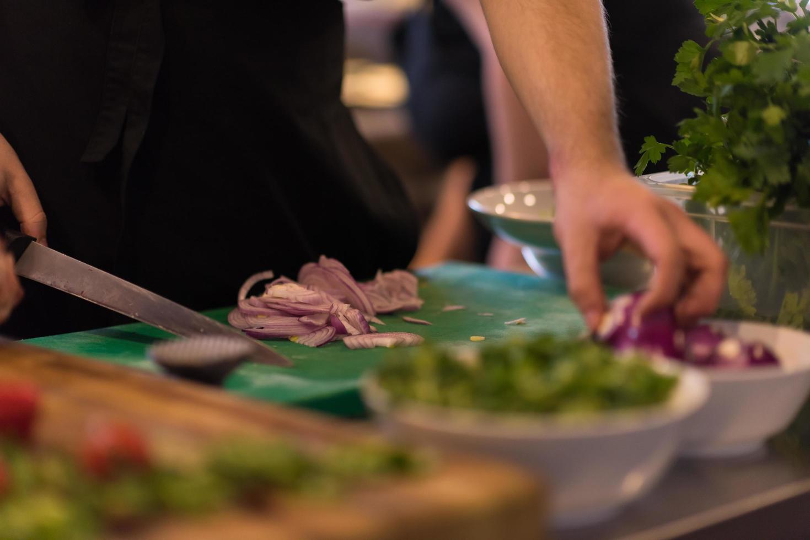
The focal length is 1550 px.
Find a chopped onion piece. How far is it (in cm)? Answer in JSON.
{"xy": [382, 340], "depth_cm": 115.5}
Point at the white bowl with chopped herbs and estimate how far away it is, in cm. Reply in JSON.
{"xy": [545, 414], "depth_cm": 77.8}
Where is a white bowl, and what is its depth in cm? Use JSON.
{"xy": [561, 443], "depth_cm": 76.3}
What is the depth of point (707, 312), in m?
0.947
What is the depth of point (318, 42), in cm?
143.7
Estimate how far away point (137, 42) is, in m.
1.312
